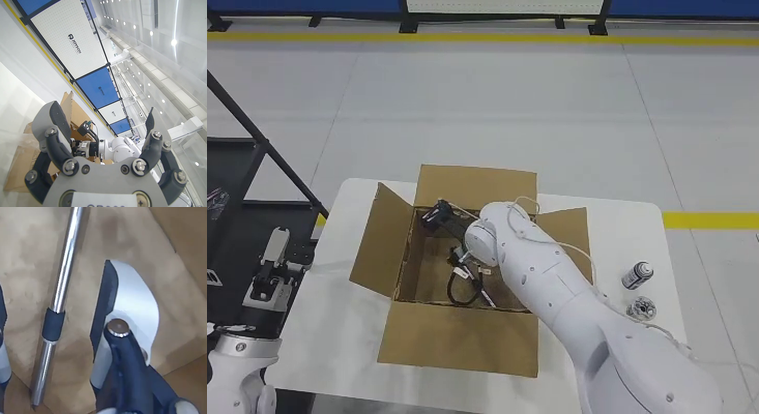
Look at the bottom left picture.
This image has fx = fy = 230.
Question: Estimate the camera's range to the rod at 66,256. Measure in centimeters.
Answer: 19.8

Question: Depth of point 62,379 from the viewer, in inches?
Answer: 10.9

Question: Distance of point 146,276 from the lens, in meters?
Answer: 0.229

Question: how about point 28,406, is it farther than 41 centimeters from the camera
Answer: no

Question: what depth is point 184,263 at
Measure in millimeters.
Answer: 225

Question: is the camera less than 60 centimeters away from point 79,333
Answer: yes

